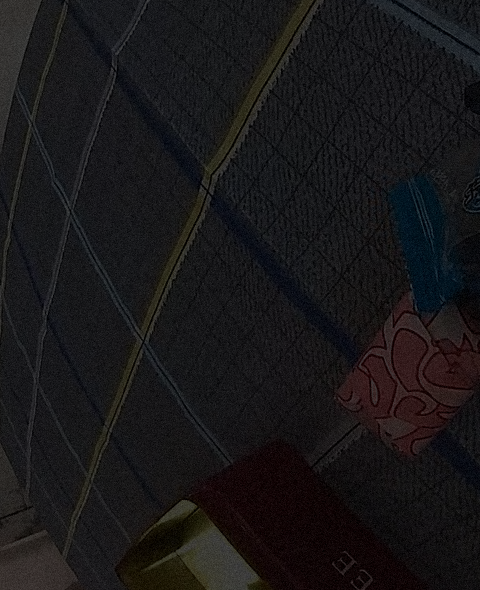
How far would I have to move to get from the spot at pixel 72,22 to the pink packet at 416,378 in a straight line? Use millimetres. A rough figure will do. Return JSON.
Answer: {"estimate_mm": 311}
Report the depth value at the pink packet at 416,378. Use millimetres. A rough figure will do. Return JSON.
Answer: {"estimate_mm": 120}
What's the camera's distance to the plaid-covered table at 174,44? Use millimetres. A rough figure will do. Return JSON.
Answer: {"estimate_mm": 204}
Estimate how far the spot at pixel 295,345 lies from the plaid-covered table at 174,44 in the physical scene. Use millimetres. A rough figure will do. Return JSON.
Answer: {"estimate_mm": 147}
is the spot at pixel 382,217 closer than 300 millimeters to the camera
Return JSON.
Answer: {"estimate": true}
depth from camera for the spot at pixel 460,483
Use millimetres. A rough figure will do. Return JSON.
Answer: {"estimate_mm": 144}
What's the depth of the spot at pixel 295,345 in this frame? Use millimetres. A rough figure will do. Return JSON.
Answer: {"estimate_mm": 183}
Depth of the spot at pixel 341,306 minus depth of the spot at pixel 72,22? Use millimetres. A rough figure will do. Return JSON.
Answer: {"estimate_mm": -121}
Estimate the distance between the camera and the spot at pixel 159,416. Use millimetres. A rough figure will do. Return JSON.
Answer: {"estimate_mm": 270}
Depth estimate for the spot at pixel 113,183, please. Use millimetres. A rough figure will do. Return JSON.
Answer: {"estimate_mm": 259}
